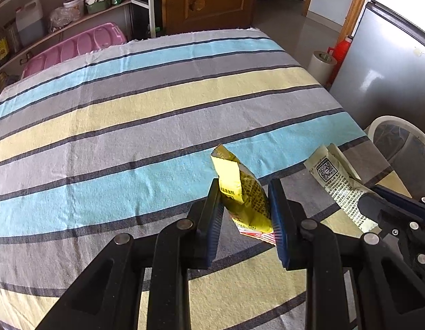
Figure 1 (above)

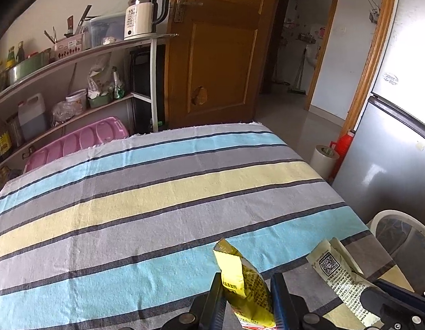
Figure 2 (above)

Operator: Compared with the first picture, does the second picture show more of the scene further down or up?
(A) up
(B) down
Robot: (A)
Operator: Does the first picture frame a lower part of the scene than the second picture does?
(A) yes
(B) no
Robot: (A)
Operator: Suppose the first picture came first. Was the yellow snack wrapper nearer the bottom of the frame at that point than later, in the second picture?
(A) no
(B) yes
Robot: (A)
